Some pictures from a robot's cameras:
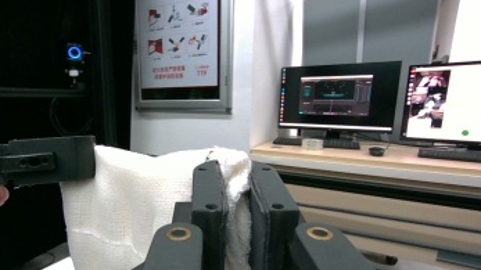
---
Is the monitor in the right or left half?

Right.

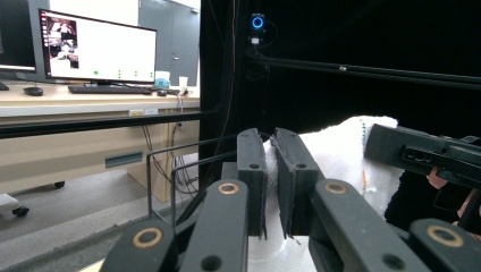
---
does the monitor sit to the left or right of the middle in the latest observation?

Left.

